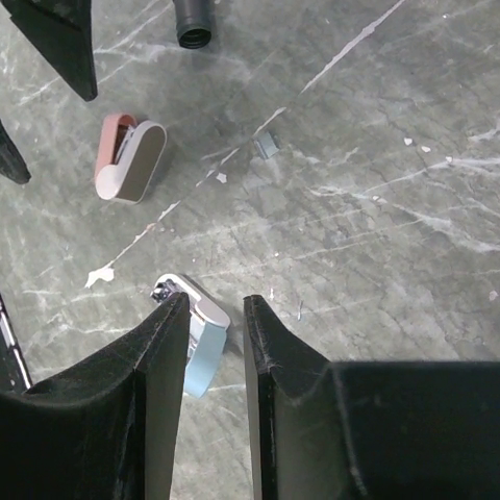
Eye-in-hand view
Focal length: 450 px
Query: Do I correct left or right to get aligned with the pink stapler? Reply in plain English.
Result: The pink stapler? left.
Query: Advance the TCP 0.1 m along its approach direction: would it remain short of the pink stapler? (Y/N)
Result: Y.
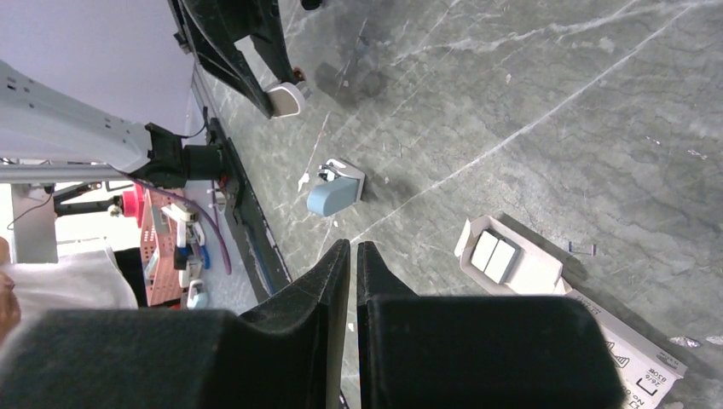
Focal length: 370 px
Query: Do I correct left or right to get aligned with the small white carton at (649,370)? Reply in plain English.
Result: The small white carton at (649,370)? right.
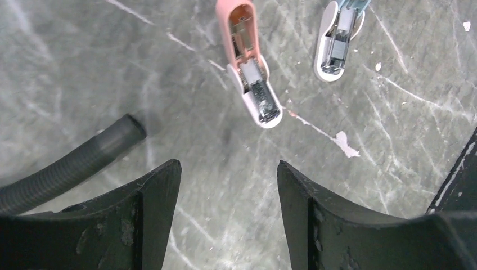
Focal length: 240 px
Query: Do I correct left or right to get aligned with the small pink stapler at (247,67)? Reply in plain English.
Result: The small pink stapler at (247,67)? right.
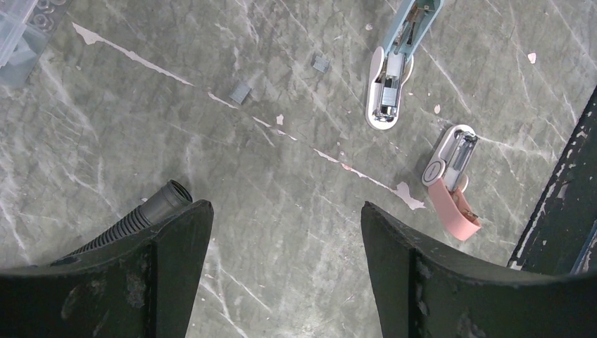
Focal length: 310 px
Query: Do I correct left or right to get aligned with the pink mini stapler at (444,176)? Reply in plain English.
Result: The pink mini stapler at (444,176)? right.
